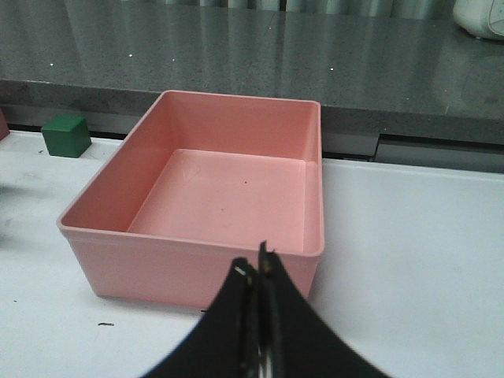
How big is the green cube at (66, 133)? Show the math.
Real span ≈ 6.6 cm
Opposite edges: (66, 115), (66, 156)
Span in the image = 156 - 115 = 41 px
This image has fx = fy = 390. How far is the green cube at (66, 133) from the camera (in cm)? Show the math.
Depth = focal length * real span / span in the image = 390 * 6.6 / 41 = 62.8 cm
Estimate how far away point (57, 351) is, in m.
0.36
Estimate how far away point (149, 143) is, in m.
0.53
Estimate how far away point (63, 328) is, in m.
0.38
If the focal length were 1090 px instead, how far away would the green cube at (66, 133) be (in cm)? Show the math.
Depth = focal length * real span / span in the image = 1090 * 6.6 / 41 = 175.5 cm
